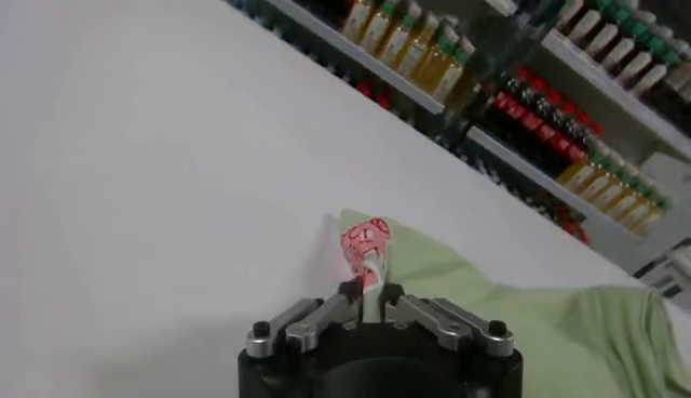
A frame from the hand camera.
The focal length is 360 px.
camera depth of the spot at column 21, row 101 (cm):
23.5
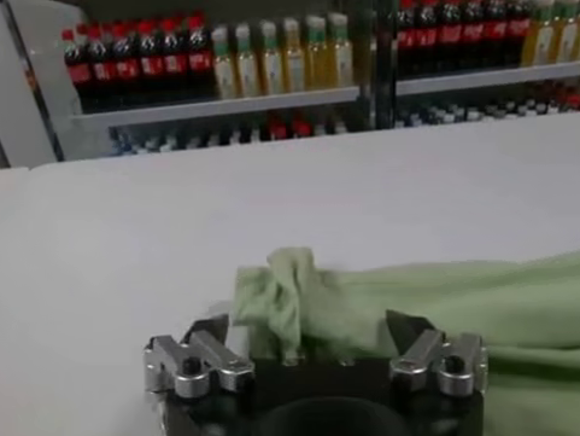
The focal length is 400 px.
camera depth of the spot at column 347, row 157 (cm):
49.2
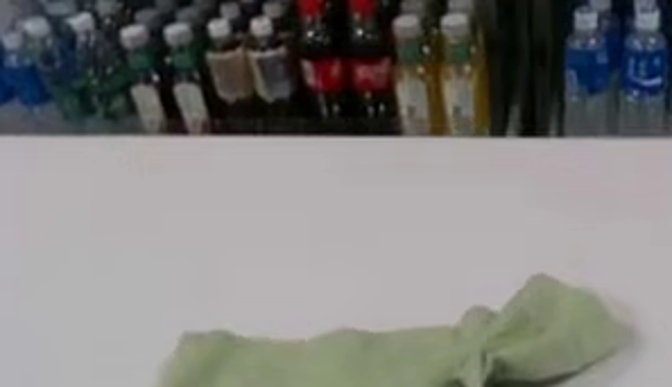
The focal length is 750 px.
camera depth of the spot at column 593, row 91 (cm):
101.5
